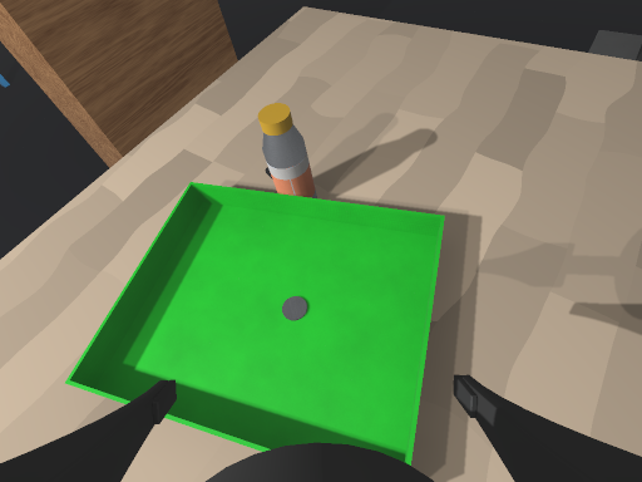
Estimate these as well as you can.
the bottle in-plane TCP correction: left: 2.6cm / up: 11.7cm
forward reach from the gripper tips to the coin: 20.7cm
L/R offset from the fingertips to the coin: left: 2.0cm
